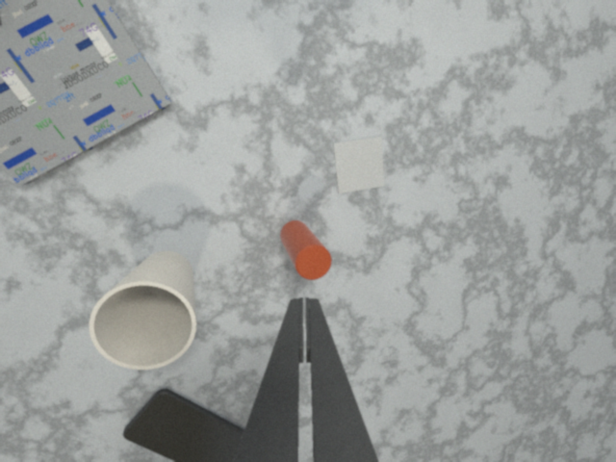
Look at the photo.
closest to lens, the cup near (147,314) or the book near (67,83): The book.
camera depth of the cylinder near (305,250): 277 mm.
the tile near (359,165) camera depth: 357 mm.
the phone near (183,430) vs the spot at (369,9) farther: The phone near (183,430).
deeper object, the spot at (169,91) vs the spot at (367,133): The spot at (367,133).
